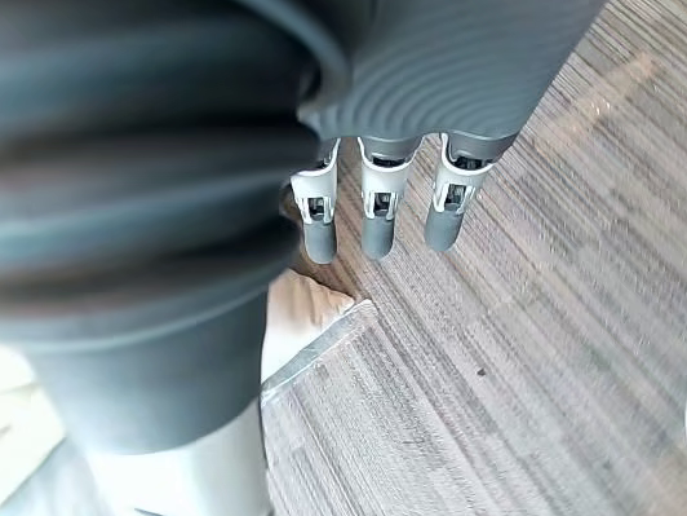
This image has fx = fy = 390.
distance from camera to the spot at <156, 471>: 6.3 centimeters
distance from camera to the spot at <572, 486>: 49.4 centimeters
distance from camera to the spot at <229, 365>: 6.4 centimeters
